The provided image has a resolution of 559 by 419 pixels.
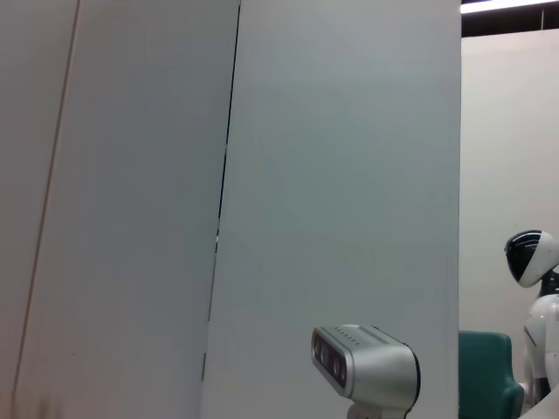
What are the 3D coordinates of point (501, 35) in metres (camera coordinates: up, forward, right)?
(0.934, 2.841, 1.207)

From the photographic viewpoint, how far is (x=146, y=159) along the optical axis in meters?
0.72

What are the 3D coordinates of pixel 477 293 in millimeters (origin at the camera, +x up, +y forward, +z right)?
(-393, 2560, 973)

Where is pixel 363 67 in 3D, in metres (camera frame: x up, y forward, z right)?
(0.248, 0.919, 0.155)

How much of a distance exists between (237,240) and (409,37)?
45.3cm

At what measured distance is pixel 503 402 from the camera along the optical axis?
4.931ft

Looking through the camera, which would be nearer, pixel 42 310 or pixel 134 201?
pixel 42 310

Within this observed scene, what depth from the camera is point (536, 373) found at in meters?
1.87

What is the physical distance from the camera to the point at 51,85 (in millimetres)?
563

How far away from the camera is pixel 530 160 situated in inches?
103.88

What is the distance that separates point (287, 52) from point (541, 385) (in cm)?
154.3

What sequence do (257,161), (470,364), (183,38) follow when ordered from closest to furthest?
(183,38) → (257,161) → (470,364)

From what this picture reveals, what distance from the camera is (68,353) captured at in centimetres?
58.4

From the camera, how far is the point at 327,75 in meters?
0.94

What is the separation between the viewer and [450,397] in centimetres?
76.5

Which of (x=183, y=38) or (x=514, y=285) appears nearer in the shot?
(x=183, y=38)

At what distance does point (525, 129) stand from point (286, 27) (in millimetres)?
2104

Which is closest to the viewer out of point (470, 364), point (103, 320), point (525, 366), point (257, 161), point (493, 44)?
point (103, 320)

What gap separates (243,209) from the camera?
925 millimetres

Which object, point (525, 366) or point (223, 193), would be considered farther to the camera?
point (525, 366)

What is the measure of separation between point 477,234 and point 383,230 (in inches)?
77.28

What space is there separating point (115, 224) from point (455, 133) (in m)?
0.54

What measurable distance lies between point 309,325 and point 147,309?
263 millimetres
